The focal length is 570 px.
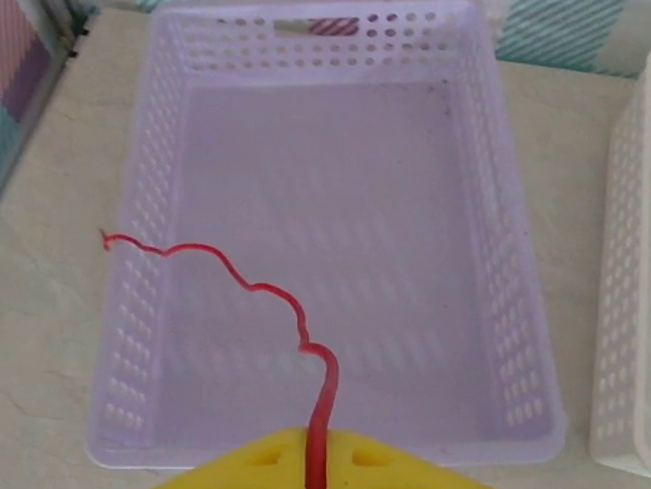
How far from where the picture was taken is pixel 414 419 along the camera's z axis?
1.226 feet

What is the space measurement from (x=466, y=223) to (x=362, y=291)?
9.7 cm

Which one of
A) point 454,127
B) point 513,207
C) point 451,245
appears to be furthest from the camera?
point 454,127

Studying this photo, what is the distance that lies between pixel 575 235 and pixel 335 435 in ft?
1.29

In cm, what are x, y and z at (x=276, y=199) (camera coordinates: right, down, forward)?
(-3.9, -3.6, 44.7)

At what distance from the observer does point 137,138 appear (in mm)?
379

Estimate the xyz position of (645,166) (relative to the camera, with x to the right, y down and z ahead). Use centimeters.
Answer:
(20.4, -5.0, 36.1)

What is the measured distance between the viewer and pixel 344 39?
460mm

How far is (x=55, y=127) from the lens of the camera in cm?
48.6

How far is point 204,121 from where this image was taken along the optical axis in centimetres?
47.9

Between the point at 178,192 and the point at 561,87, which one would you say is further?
the point at 561,87

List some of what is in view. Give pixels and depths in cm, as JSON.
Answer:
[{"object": "white basket", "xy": [620, 304], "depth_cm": 36.1}, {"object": "lilac basket", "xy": [515, 318], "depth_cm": 34.7}]

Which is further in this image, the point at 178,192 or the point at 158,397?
the point at 178,192

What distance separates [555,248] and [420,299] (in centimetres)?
11.3

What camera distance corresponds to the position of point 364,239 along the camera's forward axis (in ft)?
1.41

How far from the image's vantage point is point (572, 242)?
430 mm

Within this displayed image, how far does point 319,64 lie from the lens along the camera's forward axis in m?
0.48

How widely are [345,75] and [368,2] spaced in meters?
0.07
